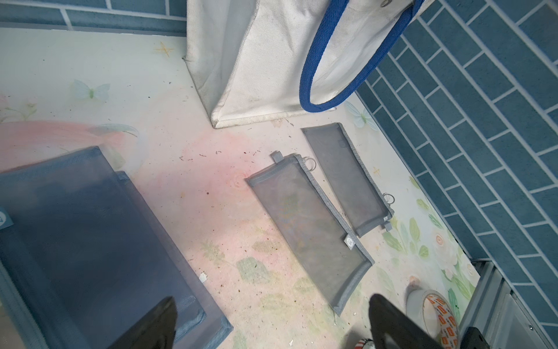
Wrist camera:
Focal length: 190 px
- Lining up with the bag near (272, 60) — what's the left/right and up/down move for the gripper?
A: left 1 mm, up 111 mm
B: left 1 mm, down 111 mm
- A: left 1 mm, up 111 mm
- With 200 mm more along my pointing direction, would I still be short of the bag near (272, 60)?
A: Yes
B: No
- A: Yes
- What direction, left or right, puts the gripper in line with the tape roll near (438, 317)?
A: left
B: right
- B: right
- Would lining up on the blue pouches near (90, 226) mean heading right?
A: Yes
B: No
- B: No
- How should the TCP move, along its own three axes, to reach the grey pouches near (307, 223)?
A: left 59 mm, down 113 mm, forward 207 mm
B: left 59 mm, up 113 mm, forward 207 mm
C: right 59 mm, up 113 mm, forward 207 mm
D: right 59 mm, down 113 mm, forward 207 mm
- D: right 59 mm, down 113 mm, forward 207 mm
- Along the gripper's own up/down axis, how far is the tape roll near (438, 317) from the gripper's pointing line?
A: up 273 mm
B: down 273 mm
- B: down 273 mm
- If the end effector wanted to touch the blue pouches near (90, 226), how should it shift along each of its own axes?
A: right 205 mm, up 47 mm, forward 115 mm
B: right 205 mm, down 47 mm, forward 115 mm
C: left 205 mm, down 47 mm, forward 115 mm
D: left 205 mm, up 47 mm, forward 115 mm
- C: left 205 mm, down 47 mm, forward 115 mm
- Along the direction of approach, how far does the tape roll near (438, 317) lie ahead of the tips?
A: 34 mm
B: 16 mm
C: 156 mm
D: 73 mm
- C: 156 mm
